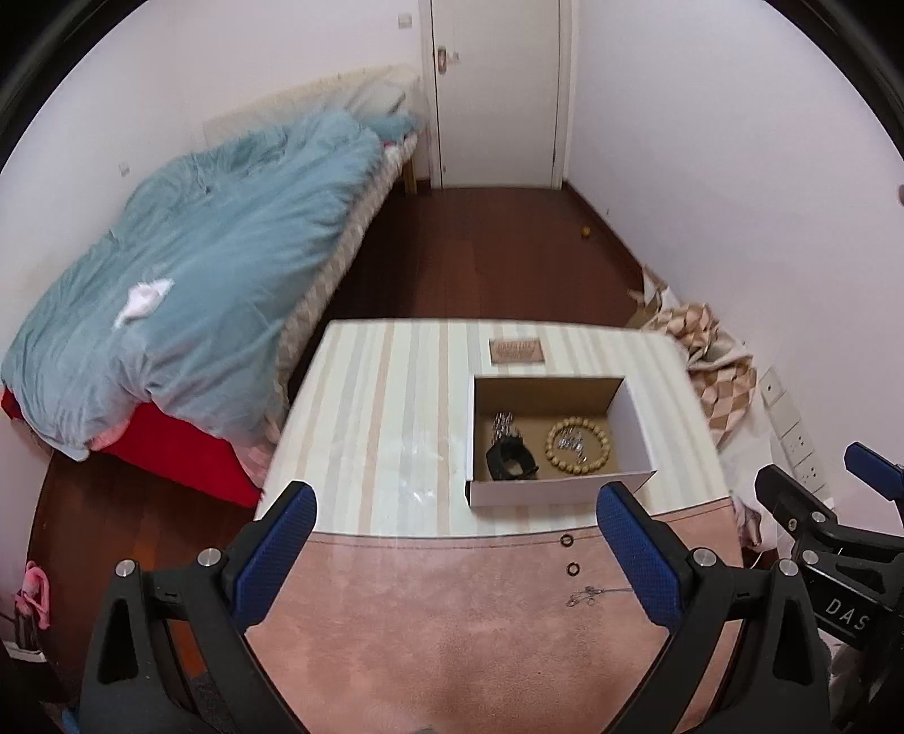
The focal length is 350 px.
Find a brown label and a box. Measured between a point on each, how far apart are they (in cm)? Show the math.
Brown label: at (516, 350), depth ≈ 48.1 cm
Box: at (538, 403), depth ≈ 39.0 cm
Difference in the image plane ≈ 7.1 cm
Depth difference = 48.1 − 39.0 = 9.1 cm
Straight-line distance = √(difference in the image plane² + depth difference²) = √(7.1² + 9.1²) = 11.5 cm
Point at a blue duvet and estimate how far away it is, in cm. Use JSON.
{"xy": [240, 222], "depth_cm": 56.3}
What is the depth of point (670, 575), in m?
0.06
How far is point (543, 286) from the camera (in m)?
1.33
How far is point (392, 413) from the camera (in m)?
0.42
